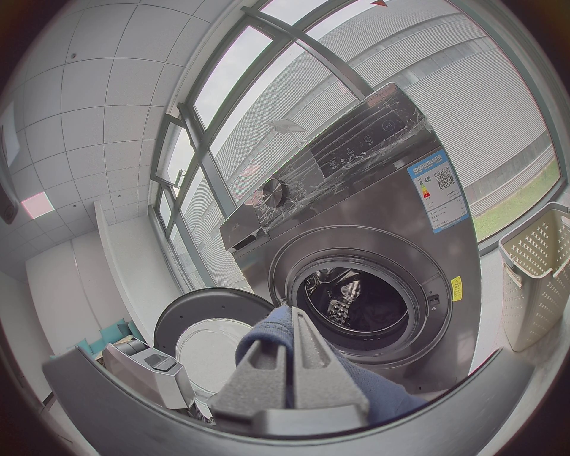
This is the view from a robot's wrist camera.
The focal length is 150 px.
What's the as-the-crow-flies distance from the point at [181, 289] to the point at [194, 268] (mm)? Roughly is fine.
The 3D distance between the point at [181, 289] and the point at [194, 268] comes to 951mm.
What's the as-the-crow-flies distance from the point at [178, 278] to the point at [401, 280] (mm)? Roughly is fine.
The 3D distance between the point at [178, 278] and the point at [401, 280] comes to 4107mm.
What's the as-the-crow-flies distance from the point at [380, 183] to the point at [350, 293] (mm)? Roughly is fine.
The 3D distance between the point at [380, 183] and the point at [350, 293] comes to 551mm.
Would you say the point at [401, 280] lies more than 500mm from where the camera is?
no
Is the separation between the point at [380, 183] and the camera under 400mm?
yes
Camera-to-point at [194, 268] range (mm)? Roughly is fine.
Judging by eye, the point at [194, 268] is 2724mm from the camera.
I wonder if the point at [197, 338] is further away from the camera than the point at [181, 289].
no
From the camera's point of view, is the point at [178, 278] or the point at [350, 293] farther away?
Of the pair the point at [350, 293] and the point at [178, 278], the one farther out is the point at [178, 278].
